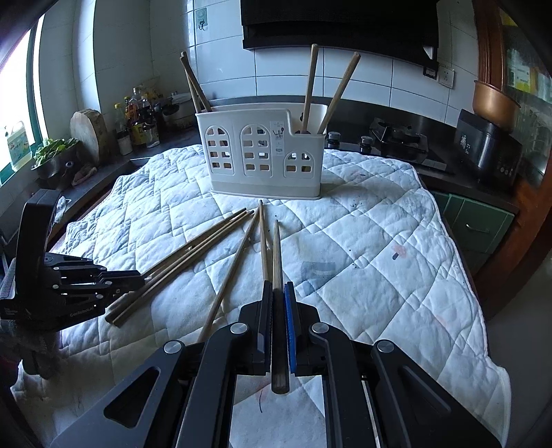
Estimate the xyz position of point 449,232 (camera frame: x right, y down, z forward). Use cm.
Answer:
(29.4, -0.4, 27.0)

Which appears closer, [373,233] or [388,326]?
[388,326]

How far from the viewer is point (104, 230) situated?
300 millimetres

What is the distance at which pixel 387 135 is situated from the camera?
63.0 cm

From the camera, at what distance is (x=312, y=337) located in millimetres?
76

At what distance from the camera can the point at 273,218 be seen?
0.976ft

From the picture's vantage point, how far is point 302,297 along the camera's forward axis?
204mm

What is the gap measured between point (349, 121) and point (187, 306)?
1.015 m

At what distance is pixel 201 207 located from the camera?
1.067 feet

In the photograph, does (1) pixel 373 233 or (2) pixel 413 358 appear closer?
(2) pixel 413 358

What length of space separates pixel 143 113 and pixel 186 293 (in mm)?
905

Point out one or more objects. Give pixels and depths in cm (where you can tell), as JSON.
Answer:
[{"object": "stove", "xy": [400, 138], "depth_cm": 62.3}, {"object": "dark cooker", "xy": [486, 148]}, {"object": "chopping board", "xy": [86, 131]}, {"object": "white utensil holder", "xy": [262, 155], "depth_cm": 29.5}]

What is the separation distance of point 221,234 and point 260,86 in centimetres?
95.0

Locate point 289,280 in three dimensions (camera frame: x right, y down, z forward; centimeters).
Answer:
(1.5, 4.8, 22.2)

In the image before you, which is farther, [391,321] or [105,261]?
[105,261]

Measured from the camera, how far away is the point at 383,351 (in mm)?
61

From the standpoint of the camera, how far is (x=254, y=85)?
871 mm

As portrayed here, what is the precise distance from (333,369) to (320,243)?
210mm
